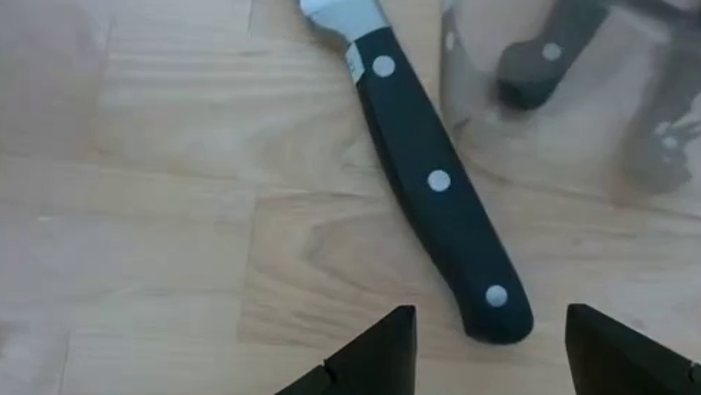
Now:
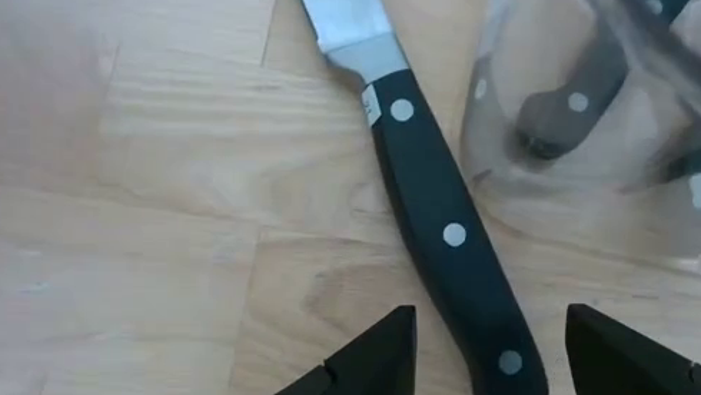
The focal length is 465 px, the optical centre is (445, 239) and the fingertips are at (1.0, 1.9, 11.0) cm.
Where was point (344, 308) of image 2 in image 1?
[340, 257]
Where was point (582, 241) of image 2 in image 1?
[562, 184]
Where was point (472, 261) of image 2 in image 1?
[457, 205]
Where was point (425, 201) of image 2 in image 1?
[411, 153]
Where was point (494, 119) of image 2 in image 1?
[468, 69]
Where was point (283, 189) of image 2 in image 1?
[277, 149]
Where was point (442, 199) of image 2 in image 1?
[426, 148]
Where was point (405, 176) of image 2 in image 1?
[390, 129]
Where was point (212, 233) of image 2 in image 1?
[212, 194]
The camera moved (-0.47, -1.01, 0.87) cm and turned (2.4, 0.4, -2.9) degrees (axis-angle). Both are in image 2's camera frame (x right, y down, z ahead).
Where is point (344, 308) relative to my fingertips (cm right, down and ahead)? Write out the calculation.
In image 1: (340, 257)
Lens distortion: small
Corrected for the turn = (340, 257) rotated by (-2.4, -0.4, 2.9) degrees = (335, 271)
Shift in y = 271 - 308 = -37 px
Pixels from centre = 271 - 239 = 32 px
Depth = (focal length * move down - pixels from centre * move ahead) / shift = (465 * (-1.01) - 32 * 0.87) / (-37) = (-469.65 - 27.84) / (-37) = -497.49 / (-37) = 13.4 cm
Right of the camera = (x - centre x) * depth / focal length = (344 - 445) * 13.4 / 465 = -2.9 cm
Down from the camera = (y - centre y) * depth / focal length = (308 - 239) * 13.4 / 465 = 2.0 cm
From the fingertips = (right, down, depth) - fingertips = (-2.9, 2.0, 13.4) - (1.0, 1.9, 11.0) = (-3.9, 0.1, 2.4) cm
Is that point where the fingertips would close? no
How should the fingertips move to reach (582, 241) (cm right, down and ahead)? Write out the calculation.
In image 1: (562, 184)
Lens distortion: small
Corrected for the turn = (562, 184) rotated by (-2.4, -0.4, 2.9) degrees = (560, 210)
Shift in y = 210 - 241 = -31 px
Pixels from centre = 210 - 239 = -29 px
Depth = (focal length * move down - pixels from centre * move ahead) / shift = (465 * (-1.01) - (-29) * 0.87) / (-31) = (-469.65 - (-25.23)) / (-31) = -444.42 / (-31) = 14.3 cm
Right of the camera = (x - centre x) * depth / focal length = (582 - 445) * 14.3 / 465 = 4.2 cm
Down from the camera = (y - centre y) * depth / focal length = (241 - 239) * 14.3 / 465 = 0.1 cm
From the fingertips = (right, down, depth) - fingertips = (4.2, 0.1, 14.3) - (1.0, 1.9, 11.0) = (3.2, -1.8, 3.3) cm
Is that point where the fingertips would close? no
